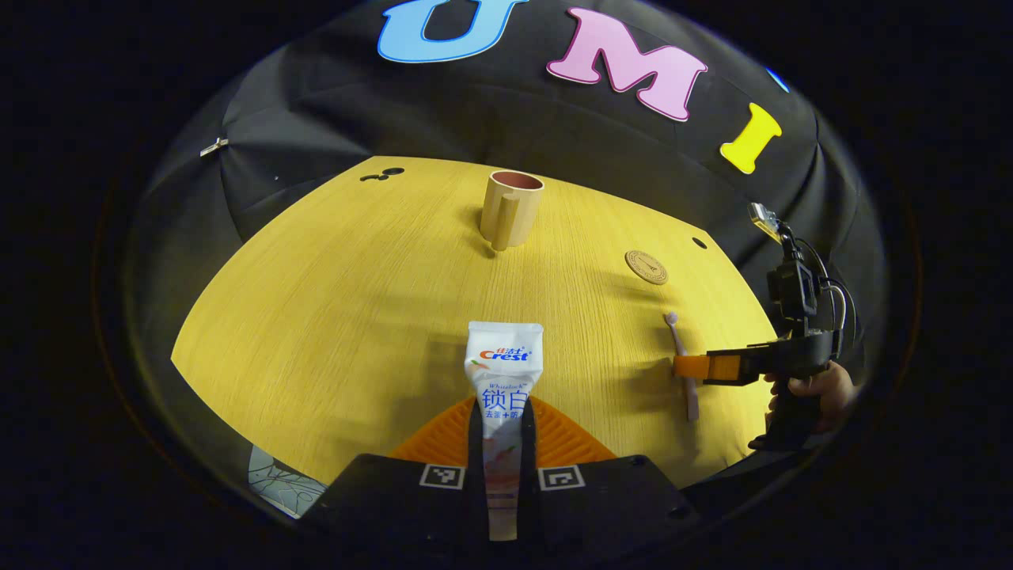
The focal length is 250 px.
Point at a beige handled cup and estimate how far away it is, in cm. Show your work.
Location: (508, 236)
Opposite edges: (483, 204), (534, 217)
Size in pixels = √((534 − 483)² + (217 − 204)²) = 53 px
True size ≈ 7.1 cm
Distance from the camera = focal length × true size ÷ size in pixels = 250 × 7.1 ÷ 53 = 33.5 cm
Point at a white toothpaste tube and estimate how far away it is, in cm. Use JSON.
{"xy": [504, 343], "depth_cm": 14.4}
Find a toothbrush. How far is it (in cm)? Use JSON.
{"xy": [669, 317], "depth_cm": 30.9}
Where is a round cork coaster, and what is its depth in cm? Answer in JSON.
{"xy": [645, 266], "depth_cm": 39.4}
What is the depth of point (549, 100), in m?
0.405
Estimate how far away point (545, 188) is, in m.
0.550
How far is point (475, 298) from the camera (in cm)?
28.0
